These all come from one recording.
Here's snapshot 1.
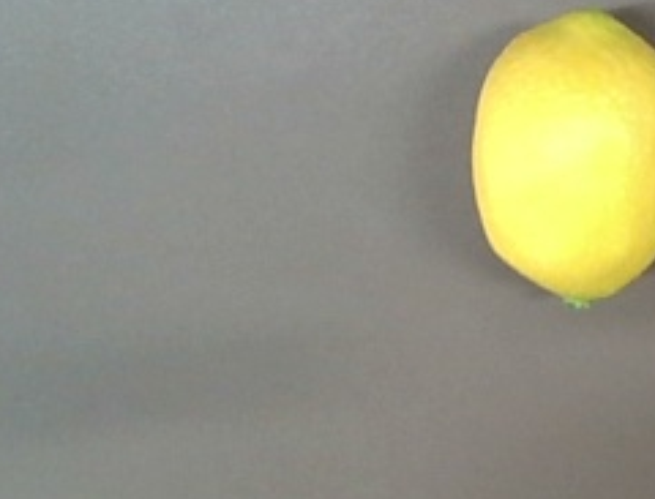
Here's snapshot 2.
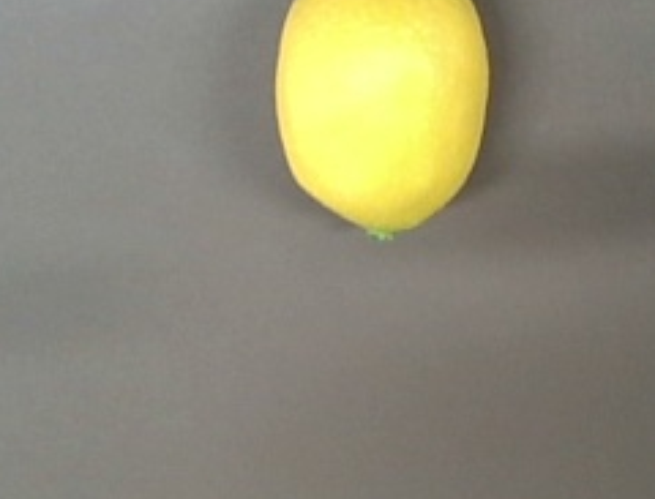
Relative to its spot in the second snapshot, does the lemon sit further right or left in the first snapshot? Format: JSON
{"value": "right"}

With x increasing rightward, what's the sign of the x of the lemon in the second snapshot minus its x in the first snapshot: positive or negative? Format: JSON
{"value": "negative"}

